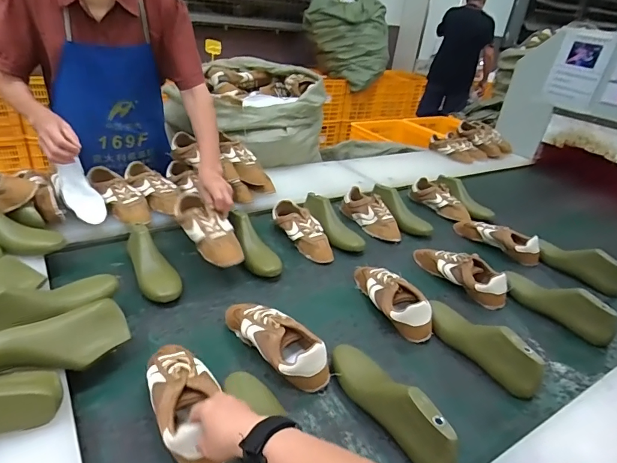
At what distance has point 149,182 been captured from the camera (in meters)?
1.110

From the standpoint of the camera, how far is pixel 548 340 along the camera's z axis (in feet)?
2.888

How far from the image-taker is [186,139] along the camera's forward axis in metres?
1.192

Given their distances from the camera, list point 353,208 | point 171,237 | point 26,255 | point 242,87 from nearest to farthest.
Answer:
1. point 26,255
2. point 171,237
3. point 353,208
4. point 242,87

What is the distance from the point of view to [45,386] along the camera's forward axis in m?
0.541

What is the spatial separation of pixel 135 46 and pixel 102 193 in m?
0.386

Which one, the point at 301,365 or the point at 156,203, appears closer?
the point at 301,365

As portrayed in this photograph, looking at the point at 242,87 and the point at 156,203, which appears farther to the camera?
the point at 242,87

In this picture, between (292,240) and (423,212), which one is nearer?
(292,240)

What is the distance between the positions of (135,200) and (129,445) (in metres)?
0.626

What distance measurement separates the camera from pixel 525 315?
96.5cm

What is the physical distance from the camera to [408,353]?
809 mm

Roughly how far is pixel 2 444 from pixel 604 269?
50.93 inches

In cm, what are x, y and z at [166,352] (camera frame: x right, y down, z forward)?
(-23.5, 20.1, 68.5)

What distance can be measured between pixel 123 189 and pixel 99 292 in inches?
16.39

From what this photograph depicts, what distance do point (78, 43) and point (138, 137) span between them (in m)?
0.270

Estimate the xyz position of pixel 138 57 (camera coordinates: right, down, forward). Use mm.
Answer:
(-444, -452, 1074)

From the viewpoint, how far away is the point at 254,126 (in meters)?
1.372

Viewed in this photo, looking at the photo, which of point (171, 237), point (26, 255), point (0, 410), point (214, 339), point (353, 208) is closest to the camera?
point (0, 410)

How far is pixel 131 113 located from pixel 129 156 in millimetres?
124

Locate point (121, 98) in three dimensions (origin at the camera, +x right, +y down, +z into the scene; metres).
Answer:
(-0.499, -0.354, 1.099)

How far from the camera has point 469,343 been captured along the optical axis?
80.3cm

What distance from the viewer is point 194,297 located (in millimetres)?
890
